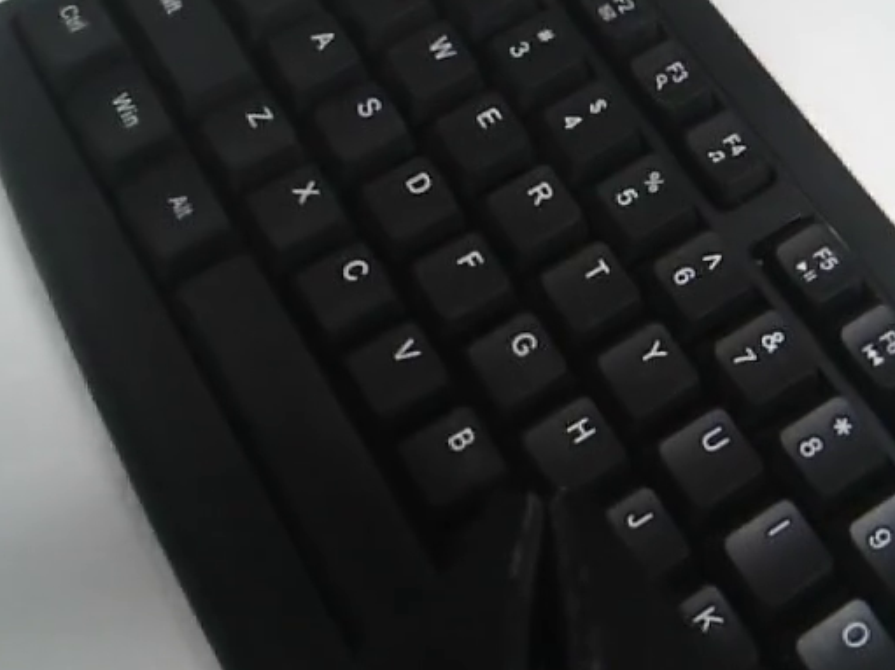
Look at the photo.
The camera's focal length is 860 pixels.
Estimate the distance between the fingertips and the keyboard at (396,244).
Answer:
About 7.2 cm
